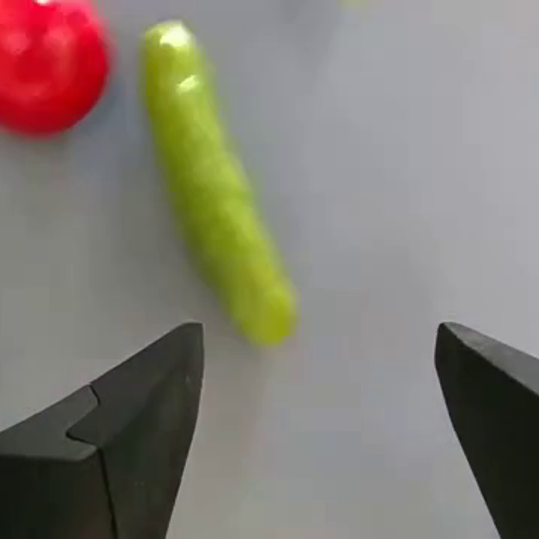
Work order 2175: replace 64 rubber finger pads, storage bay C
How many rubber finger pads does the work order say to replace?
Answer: The work order says to replace 64 rubber finger pads.
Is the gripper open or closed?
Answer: Open
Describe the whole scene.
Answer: A plain grey surface holds a long, slightly curved yellow-green object that looks like a toy cucumber or pickle. A shiny, rounded red object is partly in view at the upper left. Two black gripper fingers reach in from the bottom corners, with a gap between them.
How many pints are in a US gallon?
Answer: There are 8 pints in a US gallon.
Forward distance along the approach axis, fingertips to the red tomato seen at 20,60?
Answer: ~111 mm.
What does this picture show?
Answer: A black two-fingered gripper is over a grey surface with a long yellow-green object and a shiny red object on it.
sideways and vertical correction to aim the gripper at the red tomato seen at 20,60?
Answer: Left 117 mm, up 67 mm.
